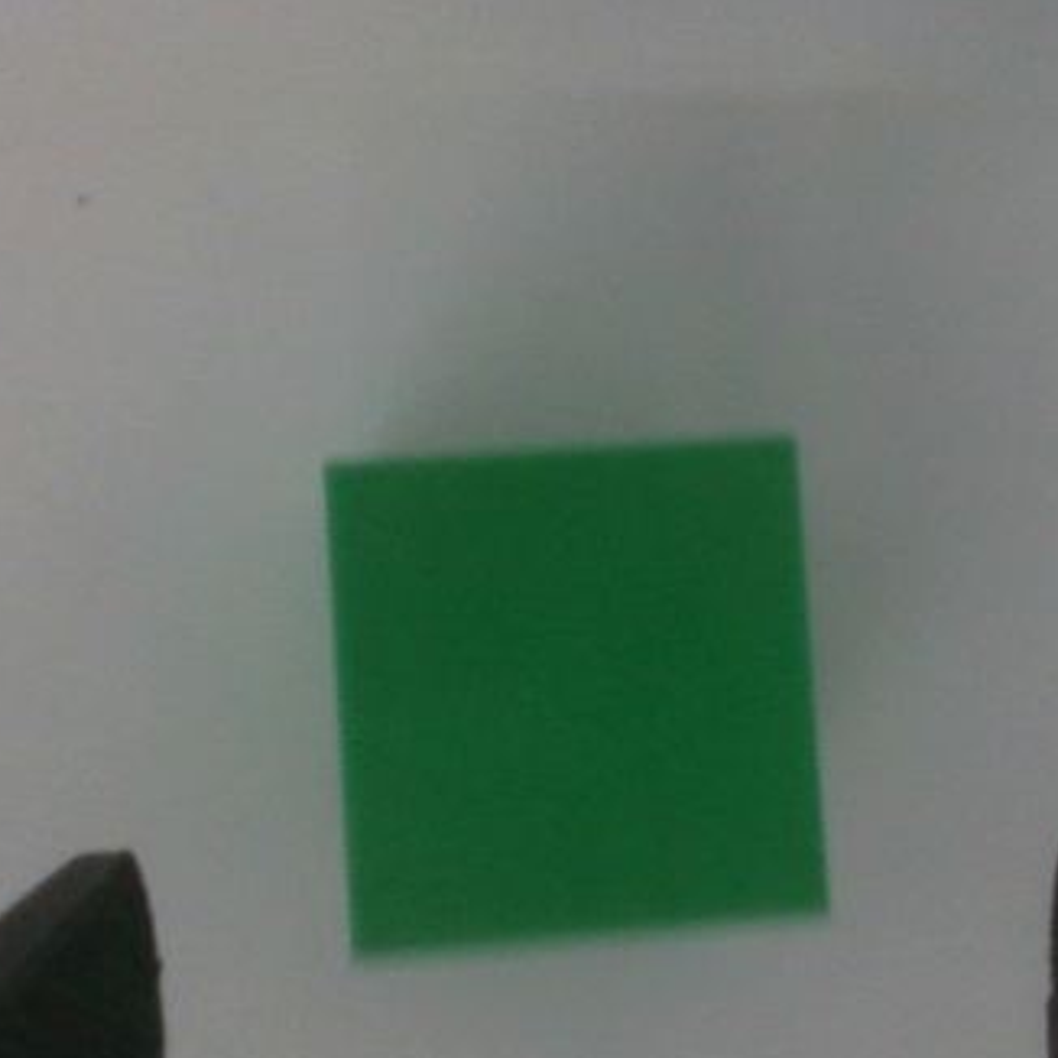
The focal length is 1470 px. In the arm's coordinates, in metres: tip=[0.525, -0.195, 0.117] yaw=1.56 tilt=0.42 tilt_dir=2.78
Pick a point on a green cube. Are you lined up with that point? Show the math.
Green cube: pixel (572, 692)
Spot straight below the gripper: (559, 880)
Gap right in the picture ≈ 0.002 m
Gap up in the picture ≈ 0.020 m
Picture right, in the arm's axes = (cos(yaw), sin(yaw)) = (cos(1.56), sin(1.56)) = (0.011, 1.000)
Picture up, in the arm's axes = (-sin(yaw), cos(yaw)) = (-1.000, 0.011)
Move = gap right × picture right + gap up × picture up = 0.002 × (0.011, 1.000) + 0.020 × (-1.000, 0.011) = (-0.020, 0.002) m
New position = tip + move = (0.525, -0.195) + (-0.020, 0.002) = (0.505, -0.193) m
Length of the move = √((-0.020)² + 0.002²) = 0.02010 m
Lined up (within 0.02 m)? 0.02010 ≥ 0.02, so no
